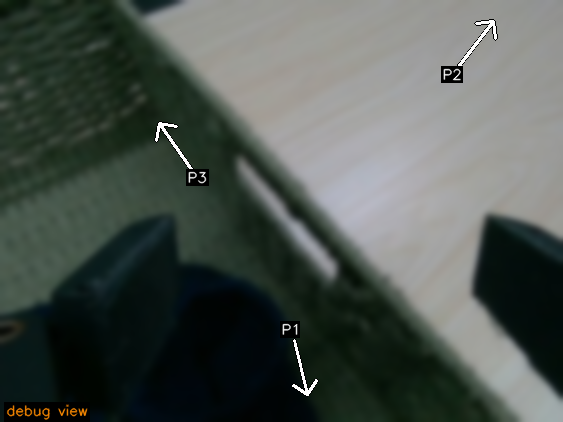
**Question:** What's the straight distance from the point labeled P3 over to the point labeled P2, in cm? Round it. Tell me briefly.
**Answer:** About 38 cm.

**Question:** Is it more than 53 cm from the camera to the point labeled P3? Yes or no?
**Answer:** no

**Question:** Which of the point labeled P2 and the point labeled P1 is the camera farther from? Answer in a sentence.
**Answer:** The point labeled P2 is more distant.

